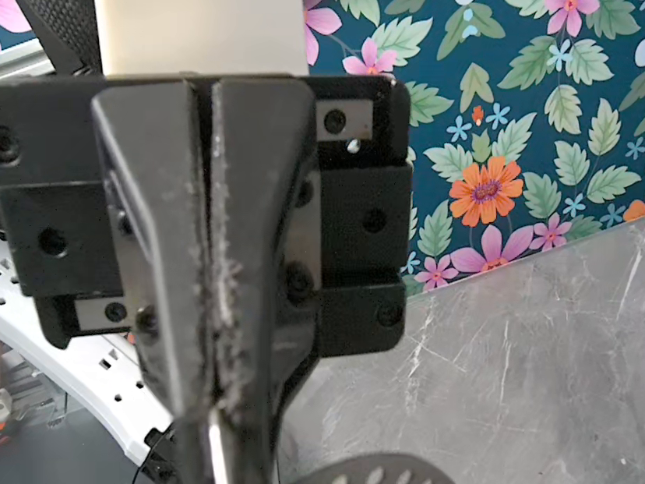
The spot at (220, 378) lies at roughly 64 mm from the camera.
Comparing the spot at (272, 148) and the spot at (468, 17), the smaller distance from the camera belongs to the spot at (272, 148).
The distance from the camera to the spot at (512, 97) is 693 mm.
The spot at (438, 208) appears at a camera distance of 742 mm.
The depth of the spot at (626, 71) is 700 mm.
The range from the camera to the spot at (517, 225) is 769 mm.
